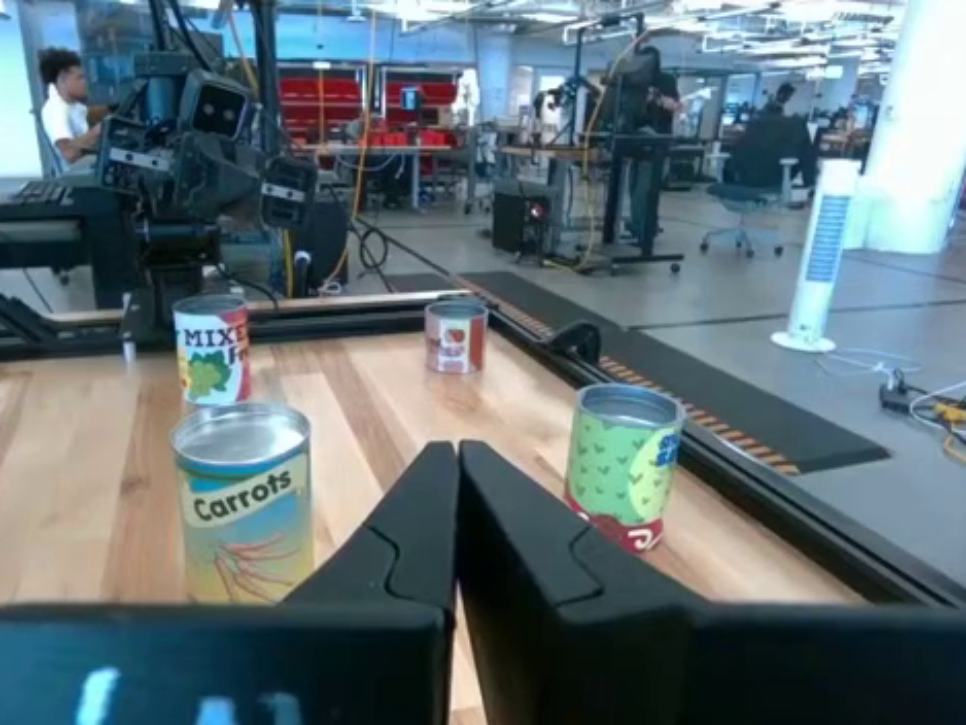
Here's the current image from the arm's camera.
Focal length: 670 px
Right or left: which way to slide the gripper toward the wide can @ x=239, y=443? left
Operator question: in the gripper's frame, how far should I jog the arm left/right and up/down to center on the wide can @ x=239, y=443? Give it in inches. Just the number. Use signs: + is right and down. (-3.2, 3.7)
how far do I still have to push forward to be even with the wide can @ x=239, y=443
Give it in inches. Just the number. 7.4
